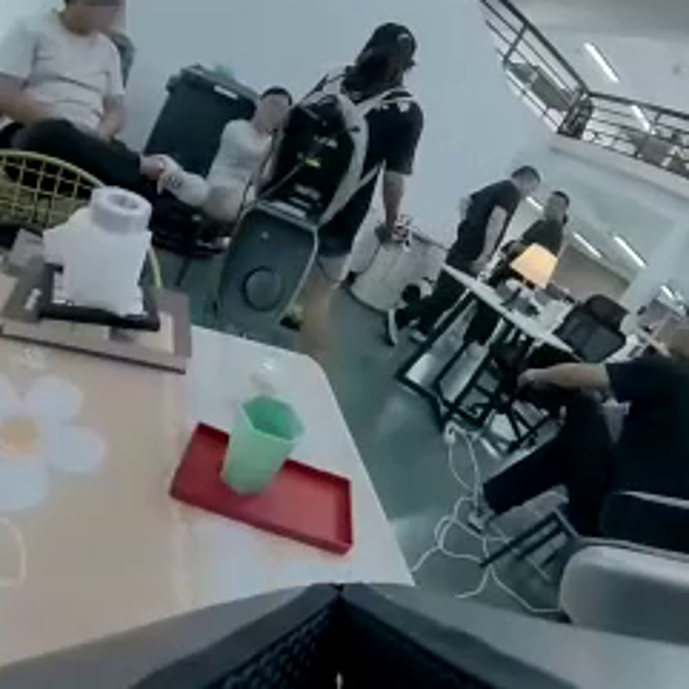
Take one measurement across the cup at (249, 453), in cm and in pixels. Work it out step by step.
Real span ≈ 10.2 cm
Opposite edges: (231, 485), (281, 399)
Span in the image = sqrt((281 - 231)^2 + (485 - 399)^2) = 99 px
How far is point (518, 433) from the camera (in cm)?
266.6
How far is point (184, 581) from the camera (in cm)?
33.0
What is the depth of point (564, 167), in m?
4.70
